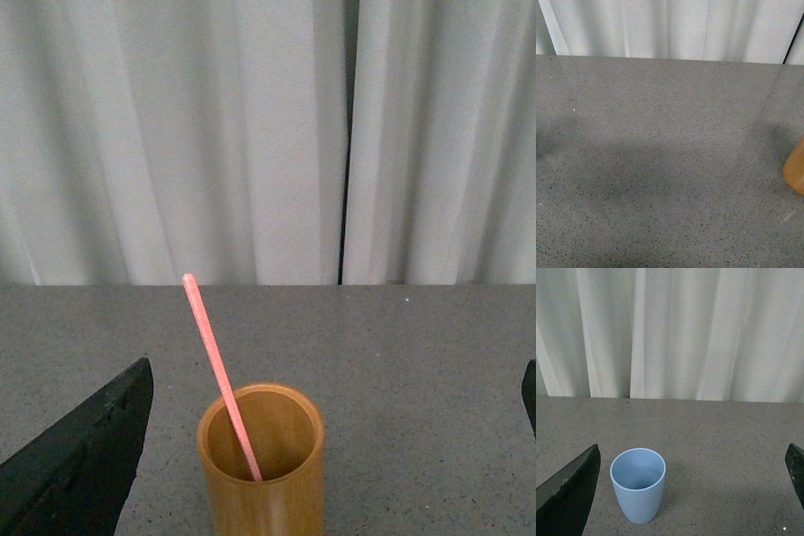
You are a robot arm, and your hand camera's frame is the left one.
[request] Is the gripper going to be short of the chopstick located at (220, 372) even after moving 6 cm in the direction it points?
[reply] yes
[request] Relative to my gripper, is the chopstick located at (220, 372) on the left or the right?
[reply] left
